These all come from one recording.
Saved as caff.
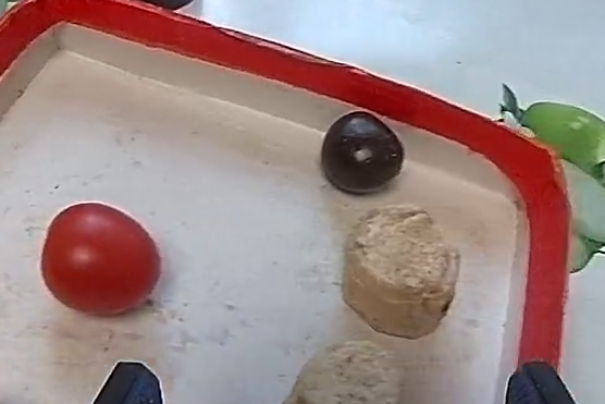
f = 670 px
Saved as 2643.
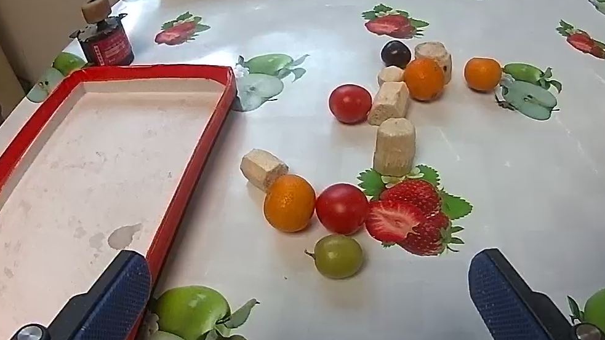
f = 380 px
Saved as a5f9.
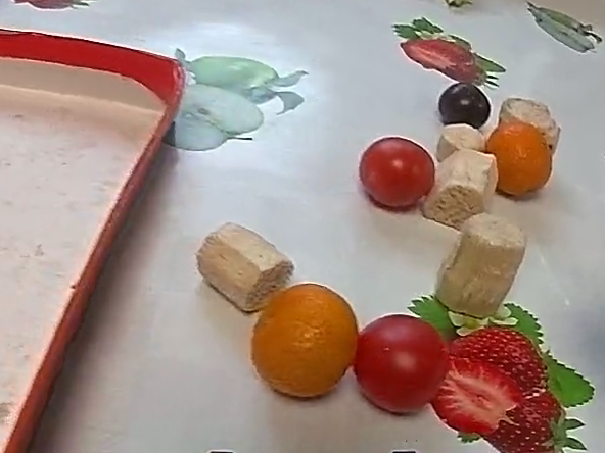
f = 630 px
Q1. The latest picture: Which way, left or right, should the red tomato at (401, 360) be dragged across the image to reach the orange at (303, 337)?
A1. Left

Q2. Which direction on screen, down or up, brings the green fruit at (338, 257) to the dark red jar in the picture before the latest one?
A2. Up

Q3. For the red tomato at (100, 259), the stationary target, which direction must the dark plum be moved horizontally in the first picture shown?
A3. Left

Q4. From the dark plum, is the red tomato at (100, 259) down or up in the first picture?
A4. Down

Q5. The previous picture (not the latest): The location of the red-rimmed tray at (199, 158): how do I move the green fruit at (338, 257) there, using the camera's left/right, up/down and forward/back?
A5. 96 millimetres to the left, 53 millimetres up, 61 millimetres forward

